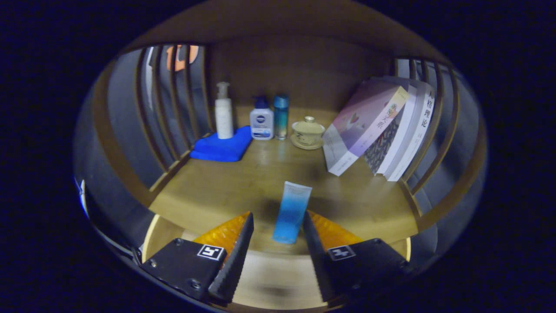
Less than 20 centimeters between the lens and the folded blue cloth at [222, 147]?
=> no
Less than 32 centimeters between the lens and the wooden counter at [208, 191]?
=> yes
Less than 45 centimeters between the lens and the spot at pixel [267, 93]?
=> yes
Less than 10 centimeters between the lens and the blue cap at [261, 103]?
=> no
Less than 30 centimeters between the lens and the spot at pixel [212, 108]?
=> no
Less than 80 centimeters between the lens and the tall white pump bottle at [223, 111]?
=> yes
